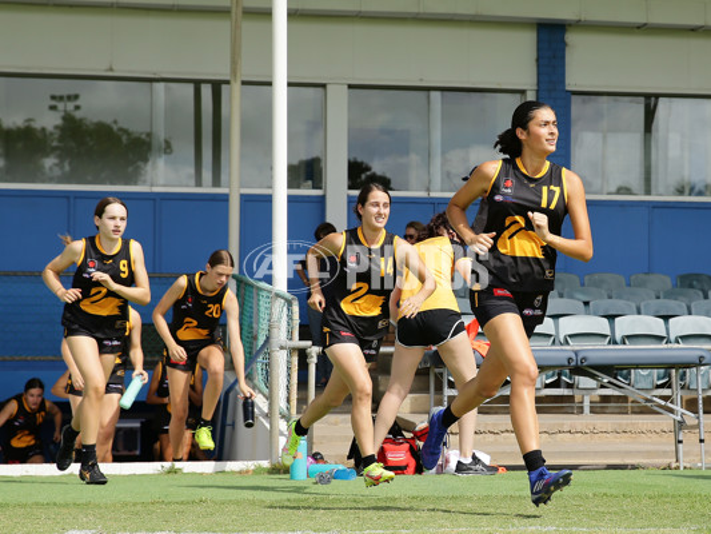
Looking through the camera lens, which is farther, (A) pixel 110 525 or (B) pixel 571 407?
(B) pixel 571 407

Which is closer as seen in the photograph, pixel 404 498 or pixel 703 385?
pixel 404 498

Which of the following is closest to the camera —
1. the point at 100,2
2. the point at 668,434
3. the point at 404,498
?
the point at 404,498

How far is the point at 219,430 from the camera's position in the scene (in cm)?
1357

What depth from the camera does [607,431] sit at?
11736 millimetres

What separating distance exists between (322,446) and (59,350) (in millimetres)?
5467

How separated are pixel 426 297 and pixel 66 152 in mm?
10900

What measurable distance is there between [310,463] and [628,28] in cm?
1126

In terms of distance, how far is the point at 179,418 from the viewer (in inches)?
436

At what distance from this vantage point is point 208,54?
54.3 feet

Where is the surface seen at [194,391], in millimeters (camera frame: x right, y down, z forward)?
(-1795, 1387, 12357)

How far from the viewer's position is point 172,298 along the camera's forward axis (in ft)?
34.2

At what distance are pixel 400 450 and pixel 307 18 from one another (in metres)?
9.57

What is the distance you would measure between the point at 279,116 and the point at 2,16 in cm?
792

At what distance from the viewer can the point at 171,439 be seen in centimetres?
1123

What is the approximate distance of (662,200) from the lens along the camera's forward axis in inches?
690

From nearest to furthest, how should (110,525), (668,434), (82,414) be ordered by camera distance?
1. (110,525)
2. (82,414)
3. (668,434)

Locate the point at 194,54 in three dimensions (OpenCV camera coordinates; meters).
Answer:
(-2.40, -3.17, 16.54)

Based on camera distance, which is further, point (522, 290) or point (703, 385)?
point (703, 385)

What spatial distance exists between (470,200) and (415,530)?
186 centimetres

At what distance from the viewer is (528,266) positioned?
5822 millimetres

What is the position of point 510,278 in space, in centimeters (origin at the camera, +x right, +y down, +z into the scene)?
(81, 6, 580)

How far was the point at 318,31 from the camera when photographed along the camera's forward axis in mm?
16789
